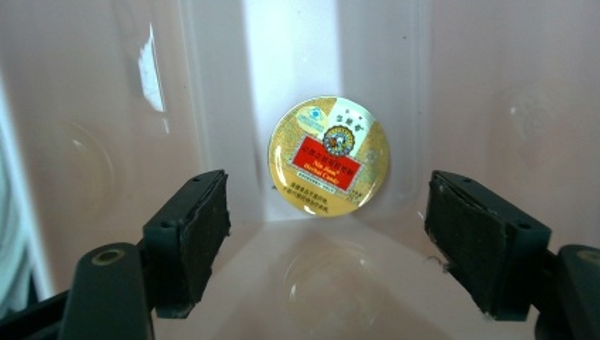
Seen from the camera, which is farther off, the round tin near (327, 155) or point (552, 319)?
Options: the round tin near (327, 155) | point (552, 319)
the round tin near (327, 155)

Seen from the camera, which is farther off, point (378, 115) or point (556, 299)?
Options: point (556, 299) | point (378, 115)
point (378, 115)

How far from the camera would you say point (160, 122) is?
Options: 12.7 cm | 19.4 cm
19.4 cm

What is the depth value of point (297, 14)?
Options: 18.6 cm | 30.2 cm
18.6 cm

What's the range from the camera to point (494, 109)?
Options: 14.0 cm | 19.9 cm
19.9 cm

